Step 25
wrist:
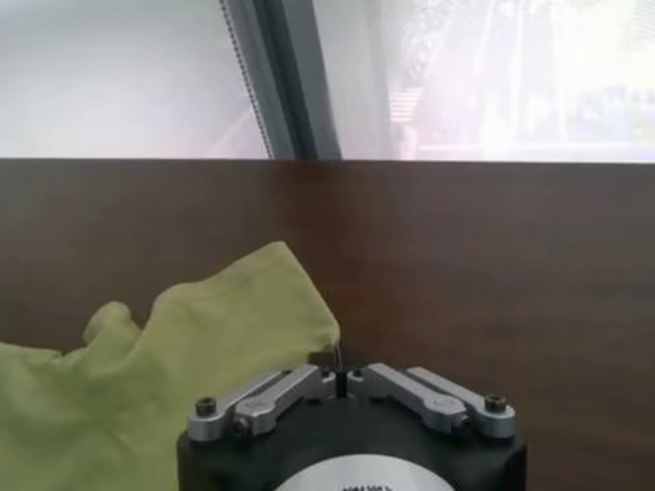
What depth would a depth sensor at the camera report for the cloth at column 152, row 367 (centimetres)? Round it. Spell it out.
twenty-six centimetres
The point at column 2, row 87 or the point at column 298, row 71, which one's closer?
the point at column 298, row 71
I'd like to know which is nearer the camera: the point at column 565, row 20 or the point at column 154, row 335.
the point at column 154, row 335
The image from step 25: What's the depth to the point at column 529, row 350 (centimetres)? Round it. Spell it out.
twenty-two centimetres
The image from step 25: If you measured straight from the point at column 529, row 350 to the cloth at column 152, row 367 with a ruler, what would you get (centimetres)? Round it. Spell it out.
twenty-one centimetres
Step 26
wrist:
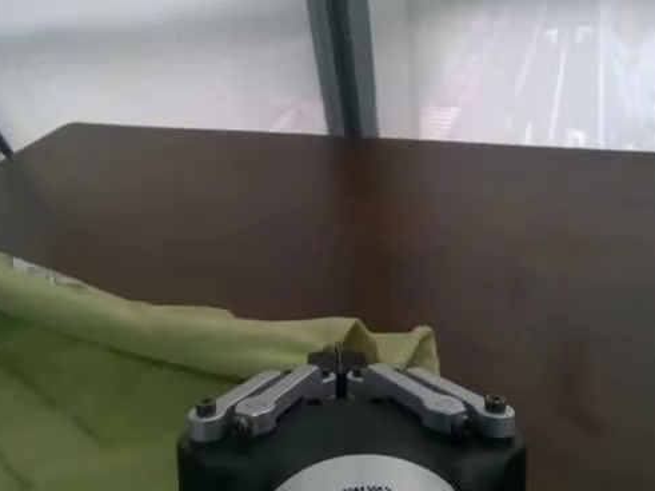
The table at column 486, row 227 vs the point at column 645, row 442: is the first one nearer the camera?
nope
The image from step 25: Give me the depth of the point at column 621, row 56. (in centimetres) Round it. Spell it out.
forty-four centimetres
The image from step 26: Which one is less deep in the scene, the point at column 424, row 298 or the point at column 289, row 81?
the point at column 424, row 298
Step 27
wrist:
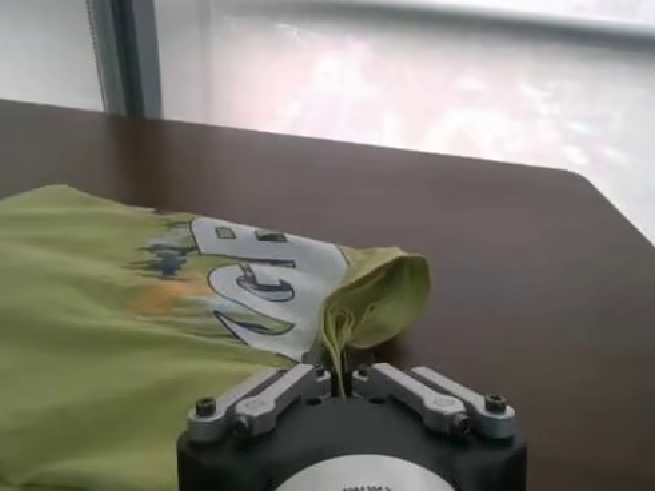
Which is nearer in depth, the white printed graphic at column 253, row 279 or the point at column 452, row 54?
the white printed graphic at column 253, row 279
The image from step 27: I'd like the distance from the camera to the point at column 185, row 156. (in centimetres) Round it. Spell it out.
forty-eight centimetres
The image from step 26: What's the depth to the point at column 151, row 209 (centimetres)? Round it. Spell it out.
fifty-one centimetres
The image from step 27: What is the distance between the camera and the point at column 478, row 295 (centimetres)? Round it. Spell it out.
thirty-one centimetres
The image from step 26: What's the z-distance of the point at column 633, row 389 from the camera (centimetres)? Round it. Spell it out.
twenty-seven centimetres
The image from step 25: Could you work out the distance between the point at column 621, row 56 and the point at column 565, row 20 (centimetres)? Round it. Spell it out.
seven centimetres
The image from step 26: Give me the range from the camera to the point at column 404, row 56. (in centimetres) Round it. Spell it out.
seventy-four centimetres
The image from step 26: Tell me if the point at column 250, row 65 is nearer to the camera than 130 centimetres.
yep
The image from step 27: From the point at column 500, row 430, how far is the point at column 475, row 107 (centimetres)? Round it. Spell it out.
sixty-seven centimetres
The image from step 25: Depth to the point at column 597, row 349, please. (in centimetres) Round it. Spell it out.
twenty-two centimetres
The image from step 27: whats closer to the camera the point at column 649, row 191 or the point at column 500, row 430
the point at column 500, row 430
